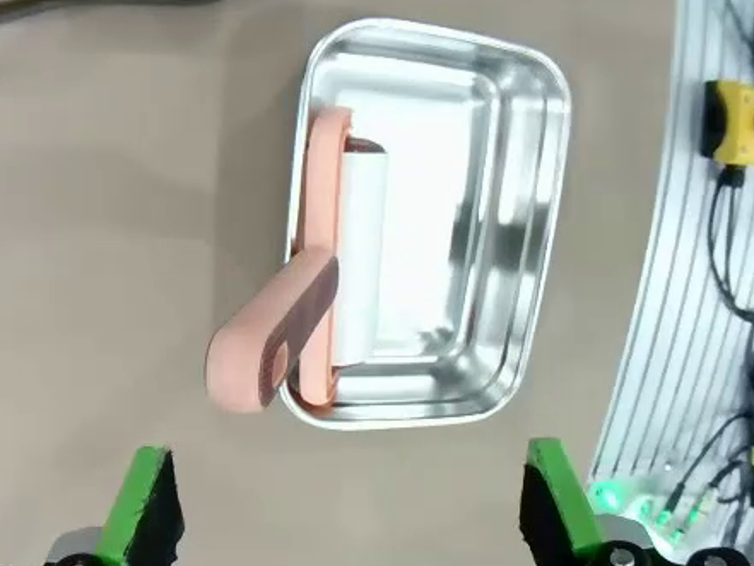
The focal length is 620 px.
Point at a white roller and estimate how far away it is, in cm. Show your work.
Location: (363, 190)
Endpoints: (354, 364), (365, 142)
Span in pixels = √((365 − 354)² + (364 − 142)²) = 222 px
Real span ≈ 10.3 cm
Depth = focal length × real span / span in pixels = 620 × 10.3 / 222 = 28.8 cm
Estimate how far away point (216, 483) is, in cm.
34.5
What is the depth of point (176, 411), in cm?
32.5
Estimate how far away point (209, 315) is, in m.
0.315
